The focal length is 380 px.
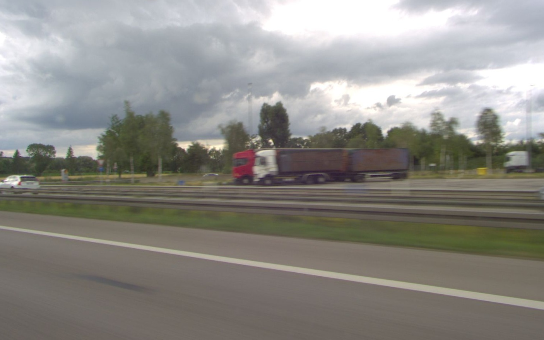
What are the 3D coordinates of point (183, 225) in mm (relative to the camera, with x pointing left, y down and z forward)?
(2663, 1635, 11713)

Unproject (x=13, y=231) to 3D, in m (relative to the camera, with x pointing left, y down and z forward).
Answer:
(7.22, 1.65, 11.07)

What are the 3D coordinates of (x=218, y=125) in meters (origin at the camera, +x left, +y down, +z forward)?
(7.42, -5.91, 53.70)

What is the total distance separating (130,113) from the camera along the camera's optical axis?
178 feet

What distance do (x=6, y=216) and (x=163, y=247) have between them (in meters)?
10.4

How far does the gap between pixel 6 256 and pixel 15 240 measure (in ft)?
7.67

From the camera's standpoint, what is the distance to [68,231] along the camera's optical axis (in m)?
10.9

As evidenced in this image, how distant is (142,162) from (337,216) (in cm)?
6857

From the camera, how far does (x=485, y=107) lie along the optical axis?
47929mm

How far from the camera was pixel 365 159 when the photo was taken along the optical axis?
42.6 meters

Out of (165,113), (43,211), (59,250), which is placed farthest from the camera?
(165,113)

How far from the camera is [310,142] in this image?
64.0 m

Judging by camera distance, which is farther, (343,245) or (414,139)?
(414,139)

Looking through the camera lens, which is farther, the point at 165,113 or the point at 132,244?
the point at 165,113

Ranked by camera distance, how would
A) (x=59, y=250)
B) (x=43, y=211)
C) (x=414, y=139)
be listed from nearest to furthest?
1. (x=59, y=250)
2. (x=43, y=211)
3. (x=414, y=139)

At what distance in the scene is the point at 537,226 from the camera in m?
6.88

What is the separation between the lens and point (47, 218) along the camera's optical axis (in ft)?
46.8

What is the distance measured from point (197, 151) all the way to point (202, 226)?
68.8 metres

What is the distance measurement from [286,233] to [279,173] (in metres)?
31.8

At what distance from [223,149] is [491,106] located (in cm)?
3594

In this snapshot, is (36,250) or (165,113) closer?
(36,250)

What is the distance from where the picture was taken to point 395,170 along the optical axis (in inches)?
1726

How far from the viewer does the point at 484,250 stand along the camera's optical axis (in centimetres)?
703
